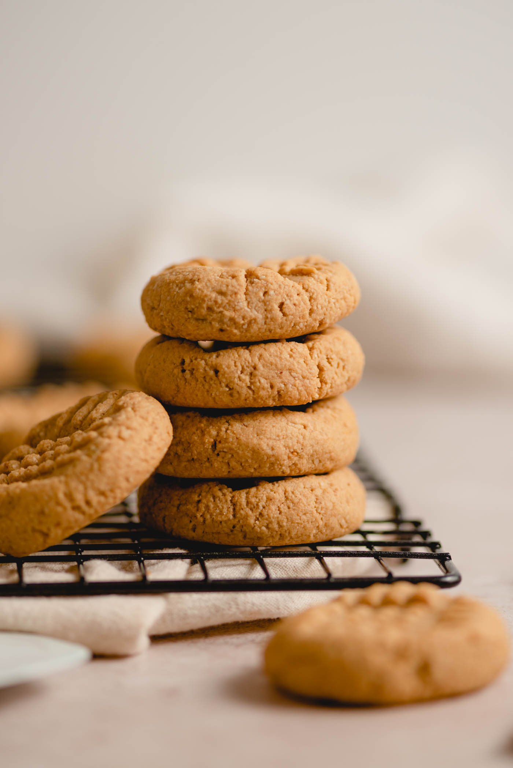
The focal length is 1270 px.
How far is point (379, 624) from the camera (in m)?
0.275
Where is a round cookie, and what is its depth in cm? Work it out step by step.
Location: (254, 509)
Opposite edges: (139, 509), (363, 508)
Apparent size = sqrt((363 - 139)^2 + (509 - 508)^2) = 224 px
Actual size: about 6.0 cm
Depth = focal length * actual size / apparent size = 1270 * 6.0 / 224 = 34.0 cm
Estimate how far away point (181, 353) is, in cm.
34.2
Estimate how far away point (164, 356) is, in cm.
34.7
